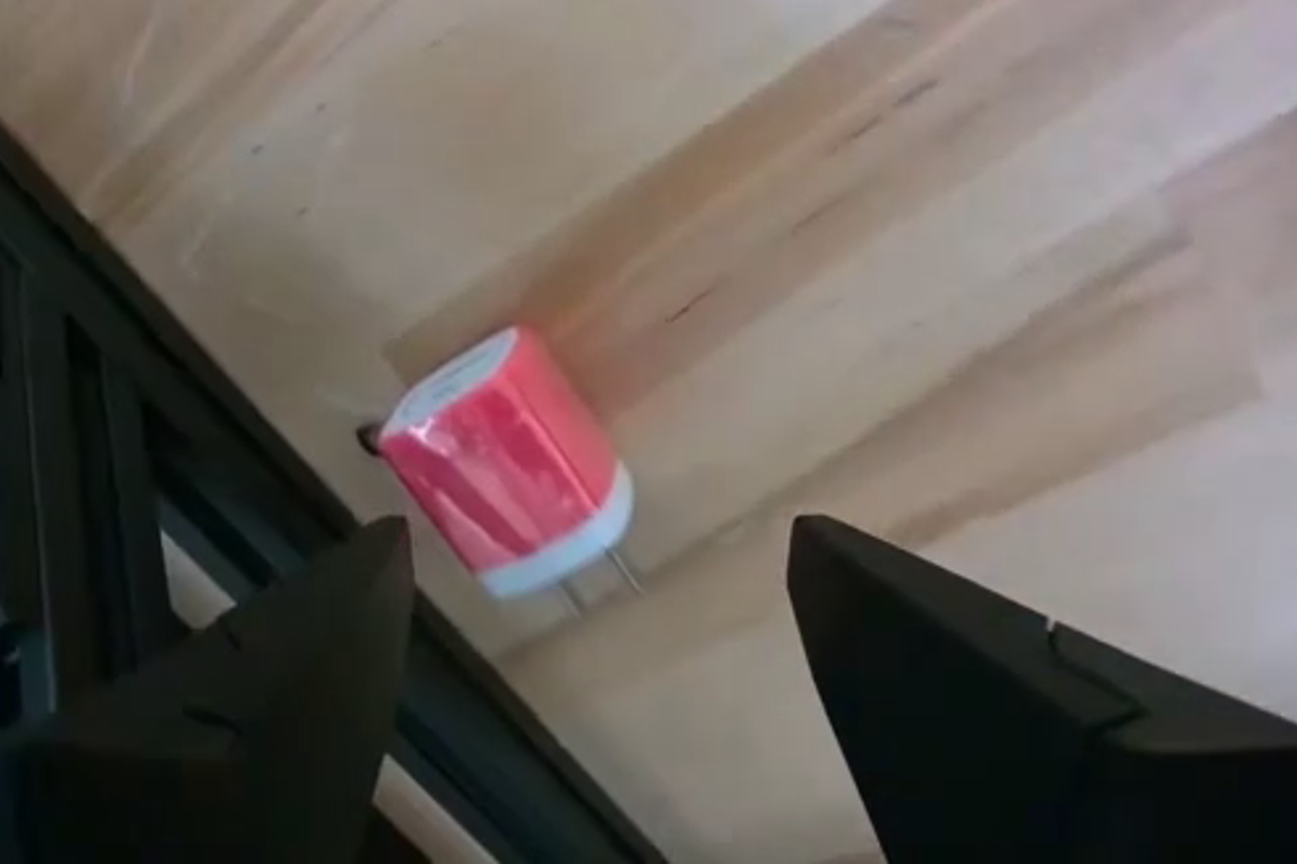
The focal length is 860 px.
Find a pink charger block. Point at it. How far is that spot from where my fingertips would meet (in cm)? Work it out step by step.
Where the fingertips would meet: pixel (607, 545), depth ≈ 11.0 cm
Pink charger block: pixel (500, 455), depth ≈ 14.0 cm
Ahead = object depth − fingertip depth = 14.0 − 11.0 = 3.0 cm
Right of the fingertips ≈ -1.5 cm
Down from the fingertips ≈ -0.9 cm
Straight-line distance = √(ahead² + right² + down²) = √(3.0² + (-1.5)² + (-0.9)²) = 3.5 cm
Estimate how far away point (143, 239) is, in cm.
15.1
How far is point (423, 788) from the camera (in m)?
0.179
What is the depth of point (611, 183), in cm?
13.6
